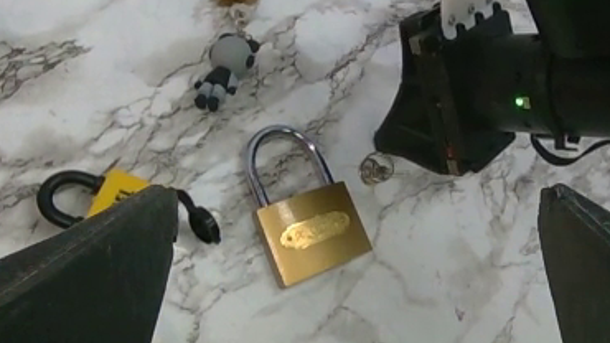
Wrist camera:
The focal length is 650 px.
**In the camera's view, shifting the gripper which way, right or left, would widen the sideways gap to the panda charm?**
Right

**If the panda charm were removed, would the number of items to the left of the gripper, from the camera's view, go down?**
Yes

